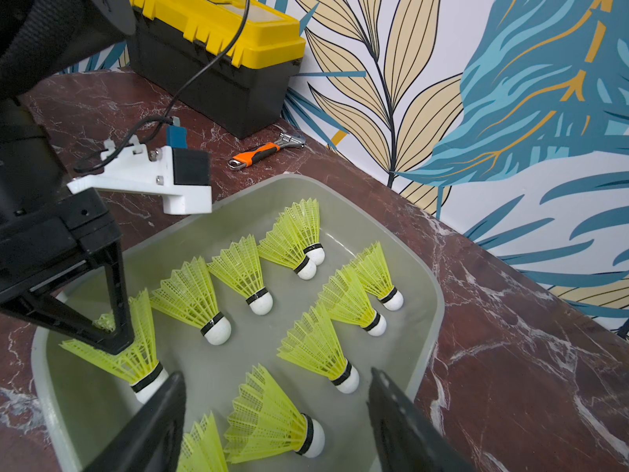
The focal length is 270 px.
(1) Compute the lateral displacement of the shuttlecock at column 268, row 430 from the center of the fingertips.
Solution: 0.7 cm to the left
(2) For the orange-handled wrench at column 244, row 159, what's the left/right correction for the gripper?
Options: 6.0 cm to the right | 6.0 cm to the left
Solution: 6.0 cm to the left
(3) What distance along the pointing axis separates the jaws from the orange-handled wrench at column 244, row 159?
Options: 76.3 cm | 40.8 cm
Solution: 40.8 cm
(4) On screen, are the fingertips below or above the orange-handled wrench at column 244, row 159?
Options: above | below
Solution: below
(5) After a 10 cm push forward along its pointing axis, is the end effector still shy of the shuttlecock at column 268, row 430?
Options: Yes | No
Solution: No
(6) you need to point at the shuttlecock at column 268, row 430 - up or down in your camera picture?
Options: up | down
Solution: down
